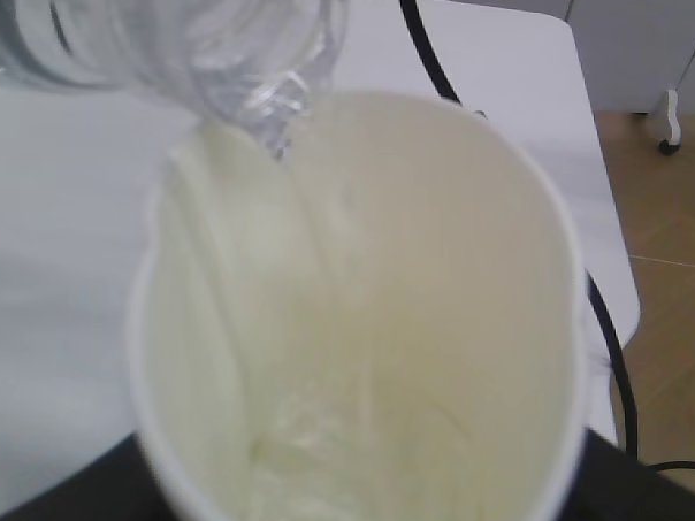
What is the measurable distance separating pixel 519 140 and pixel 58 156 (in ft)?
0.947

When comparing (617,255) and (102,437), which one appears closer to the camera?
(102,437)

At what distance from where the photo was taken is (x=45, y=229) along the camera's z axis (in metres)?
0.289

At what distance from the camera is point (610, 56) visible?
119.3 centimetres

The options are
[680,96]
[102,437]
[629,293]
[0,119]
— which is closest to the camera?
[102,437]

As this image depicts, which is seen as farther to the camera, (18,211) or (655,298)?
(655,298)

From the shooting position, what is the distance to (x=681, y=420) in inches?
34.49

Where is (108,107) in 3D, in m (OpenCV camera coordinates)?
(-0.154, -0.099, 0.367)

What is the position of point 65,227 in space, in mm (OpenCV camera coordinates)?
(-144, -17, 291)

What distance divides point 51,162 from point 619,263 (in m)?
0.321

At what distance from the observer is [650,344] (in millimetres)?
970

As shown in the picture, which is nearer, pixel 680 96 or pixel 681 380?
pixel 681 380

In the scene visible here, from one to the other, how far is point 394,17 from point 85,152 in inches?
11.88

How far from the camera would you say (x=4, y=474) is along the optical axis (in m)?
0.205

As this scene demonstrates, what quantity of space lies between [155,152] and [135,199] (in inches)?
1.72

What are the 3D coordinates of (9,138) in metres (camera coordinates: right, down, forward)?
(-0.200, -0.072, 0.338)

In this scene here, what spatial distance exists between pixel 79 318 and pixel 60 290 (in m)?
0.020

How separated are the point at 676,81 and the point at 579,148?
107.2 cm

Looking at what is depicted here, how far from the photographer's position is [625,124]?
137.4cm

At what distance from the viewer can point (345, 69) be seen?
43.0cm

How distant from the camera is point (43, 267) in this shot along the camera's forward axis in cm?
27.2

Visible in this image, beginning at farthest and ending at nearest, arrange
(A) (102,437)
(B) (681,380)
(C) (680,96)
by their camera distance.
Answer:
(C) (680,96)
(B) (681,380)
(A) (102,437)

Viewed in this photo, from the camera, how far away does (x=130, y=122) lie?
14.13 inches
